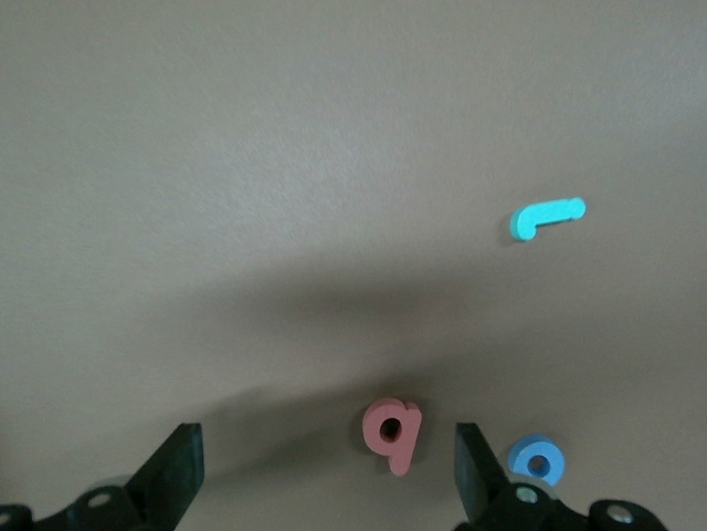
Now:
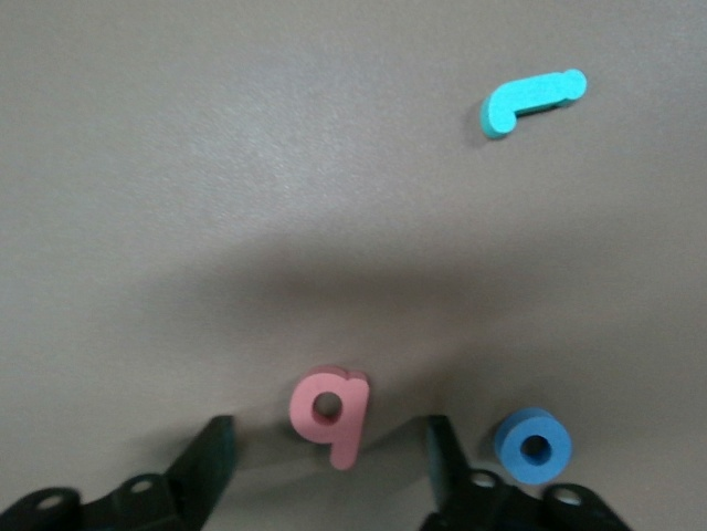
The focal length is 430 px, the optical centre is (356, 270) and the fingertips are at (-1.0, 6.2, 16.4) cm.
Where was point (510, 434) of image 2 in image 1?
[521, 453]
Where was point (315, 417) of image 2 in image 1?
[381, 436]
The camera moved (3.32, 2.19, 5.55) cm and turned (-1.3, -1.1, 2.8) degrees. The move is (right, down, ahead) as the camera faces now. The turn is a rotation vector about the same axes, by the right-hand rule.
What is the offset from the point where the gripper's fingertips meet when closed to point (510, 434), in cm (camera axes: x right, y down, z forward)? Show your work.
In image 1: (521, 453)
Lens distortion: small
Without the rotation = (521, 453) rotated by (1.3, 1.1, -2.8) degrees = (538, 435)
Parallax in x = 538 - 510 = 28 px
Pixels from centre = 538 - 356 = 182 px
Depth = (focal length * move right - pixels from centre * move ahead) / parallax = (430 * 3.32 - 182 * 5.55) / 28 = (1427.6 - 1010.1) / 28 = 417.5 / 28 = 14.9 cm
Right of the camera = (x - centre x) * depth / focal length = (510 - 356) * 14.9 / 430 = 5.3 cm
Down from the camera = (y - centre y) * depth / focal length = (434 - 270) * 14.9 / 430 = 5.7 cm
Offset = (right, down, depth) - fingertips = (5.3, 5.7, 14.9) - (-1.0, 6.2, 16.4) = (6.3, -0.5, -1.5) cm
Between the fingers? no
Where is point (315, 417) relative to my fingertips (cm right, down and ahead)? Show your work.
In image 1: (381, 436)
Lens distortion: small
Without the rotation = (381, 436) rotated by (1.3, 1.1, -2.8) degrees = (397, 424)
Parallax in x = 397 - 315 = 82 px
Pixels from centre = 397 - 356 = 41 px
Depth = (focal length * move right - pixels from centre * move ahead) / parallax = (430 * 3.32 - 41 * 5.55) / 82 = (1427.6 - 227.55) / 82 = 1200.05 / 82 = 14.6 cm
Right of the camera = (x - centre x) * depth / focal length = (315 - 356) * 14.6 / 430 = -1.4 cm
Down from the camera = (y - centre y) * depth / focal length = (417 - 270) * 14.6 / 430 = 5.0 cm
Offset = (right, down, depth) - fingertips = (-1.4, 5.0, 14.6) - (-1.0, 6.2, 16.4) = (-0.4, -1.2, -1.8) cm
Between the fingers? maybe
